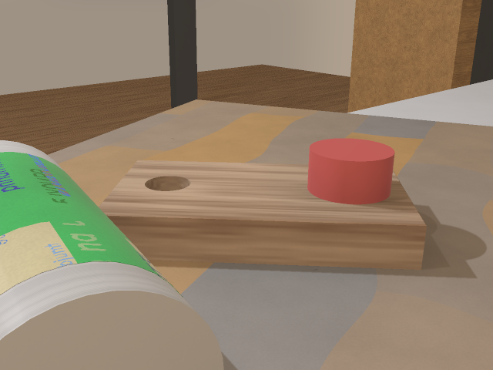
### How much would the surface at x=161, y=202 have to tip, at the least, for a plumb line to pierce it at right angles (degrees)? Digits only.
0

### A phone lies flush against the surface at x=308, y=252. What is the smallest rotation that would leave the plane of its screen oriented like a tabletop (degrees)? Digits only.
90

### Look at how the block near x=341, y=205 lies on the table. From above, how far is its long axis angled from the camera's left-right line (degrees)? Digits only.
4

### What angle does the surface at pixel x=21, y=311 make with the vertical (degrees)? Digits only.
66

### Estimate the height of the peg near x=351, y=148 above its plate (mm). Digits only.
22

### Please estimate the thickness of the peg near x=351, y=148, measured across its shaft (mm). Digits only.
43

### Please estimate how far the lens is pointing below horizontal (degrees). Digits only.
20

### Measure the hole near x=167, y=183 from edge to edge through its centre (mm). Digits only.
25

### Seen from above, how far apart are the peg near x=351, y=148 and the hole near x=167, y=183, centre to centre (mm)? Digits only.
97

